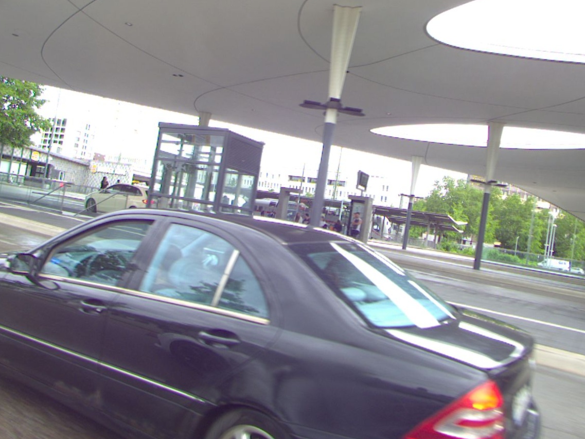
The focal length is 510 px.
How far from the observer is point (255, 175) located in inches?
608

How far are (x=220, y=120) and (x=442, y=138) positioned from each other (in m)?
14.8

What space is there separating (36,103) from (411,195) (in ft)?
121

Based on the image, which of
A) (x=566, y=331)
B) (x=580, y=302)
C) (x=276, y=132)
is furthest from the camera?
(x=276, y=132)

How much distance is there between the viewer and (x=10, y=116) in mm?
43553

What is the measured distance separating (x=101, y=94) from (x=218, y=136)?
2150 cm

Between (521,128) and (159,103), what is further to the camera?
(159,103)

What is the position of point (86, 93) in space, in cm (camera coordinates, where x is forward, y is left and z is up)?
(3287, 1343, 789)

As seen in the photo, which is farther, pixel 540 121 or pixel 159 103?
pixel 159 103

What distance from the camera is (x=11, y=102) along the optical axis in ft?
144

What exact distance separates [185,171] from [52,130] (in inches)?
1398

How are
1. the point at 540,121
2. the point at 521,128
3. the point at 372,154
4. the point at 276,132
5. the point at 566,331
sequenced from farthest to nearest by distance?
the point at 372,154
the point at 276,132
the point at 521,128
the point at 540,121
the point at 566,331

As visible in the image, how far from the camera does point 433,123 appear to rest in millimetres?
26120

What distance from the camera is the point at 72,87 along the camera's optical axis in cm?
3150

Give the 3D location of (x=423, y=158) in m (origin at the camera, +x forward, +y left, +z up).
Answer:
(35.96, -9.31, 4.19)

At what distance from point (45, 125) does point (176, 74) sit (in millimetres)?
28624

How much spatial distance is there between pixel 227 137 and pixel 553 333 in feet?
30.8

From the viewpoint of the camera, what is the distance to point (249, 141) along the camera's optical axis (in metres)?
14.9

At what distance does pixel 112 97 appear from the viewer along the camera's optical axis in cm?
3244

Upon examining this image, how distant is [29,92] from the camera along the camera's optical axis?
149 feet

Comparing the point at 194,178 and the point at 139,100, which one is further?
the point at 139,100

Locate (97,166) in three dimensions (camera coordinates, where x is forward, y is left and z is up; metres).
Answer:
(60.93, 23.44, 6.19)

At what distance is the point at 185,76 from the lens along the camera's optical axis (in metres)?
24.5
